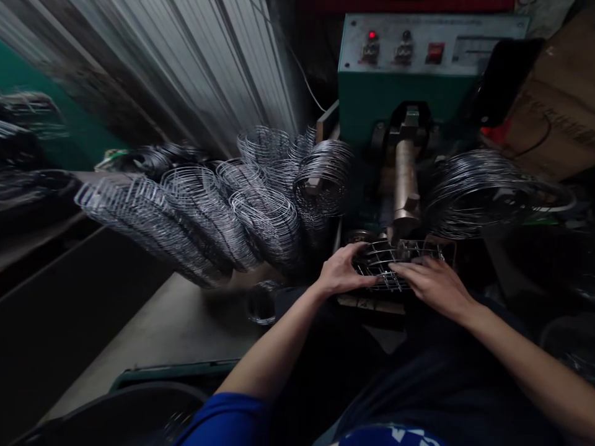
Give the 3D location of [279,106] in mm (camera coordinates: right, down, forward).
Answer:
(-85, -830, 1105)

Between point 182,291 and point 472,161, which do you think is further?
point 182,291

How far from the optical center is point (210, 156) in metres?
1.581

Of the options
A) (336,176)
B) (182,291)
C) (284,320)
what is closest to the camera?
(284,320)

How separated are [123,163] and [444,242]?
1841 mm

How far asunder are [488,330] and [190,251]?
0.995m

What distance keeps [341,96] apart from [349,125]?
79 millimetres

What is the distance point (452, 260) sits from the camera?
0.713 metres

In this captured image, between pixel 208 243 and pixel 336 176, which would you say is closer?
pixel 336 176

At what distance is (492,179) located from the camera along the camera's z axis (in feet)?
0.983

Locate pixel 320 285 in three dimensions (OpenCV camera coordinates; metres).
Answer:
(0.042, 0.146, 0.346)

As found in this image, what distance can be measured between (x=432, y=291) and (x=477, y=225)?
30.8cm

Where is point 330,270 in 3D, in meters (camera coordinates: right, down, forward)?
(0.062, 0.116, 0.354)

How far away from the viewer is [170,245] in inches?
33.88

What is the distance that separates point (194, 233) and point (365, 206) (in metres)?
0.693

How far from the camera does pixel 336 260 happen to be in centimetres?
36.2

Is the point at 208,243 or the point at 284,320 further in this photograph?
the point at 208,243

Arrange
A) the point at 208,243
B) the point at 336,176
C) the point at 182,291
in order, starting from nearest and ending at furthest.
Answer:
the point at 336,176 < the point at 208,243 < the point at 182,291

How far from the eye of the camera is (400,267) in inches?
12.21

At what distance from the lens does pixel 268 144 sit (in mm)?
868

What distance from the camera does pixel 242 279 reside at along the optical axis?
3.809 feet

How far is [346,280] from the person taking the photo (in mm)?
335

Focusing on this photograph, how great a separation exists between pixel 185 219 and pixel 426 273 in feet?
2.630
